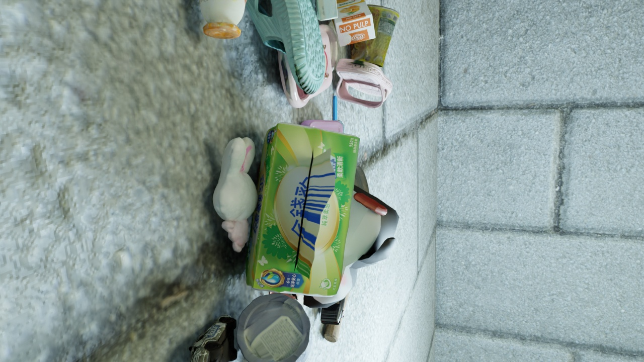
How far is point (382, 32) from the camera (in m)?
0.883
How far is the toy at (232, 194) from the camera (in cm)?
50.6
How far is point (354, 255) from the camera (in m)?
0.602
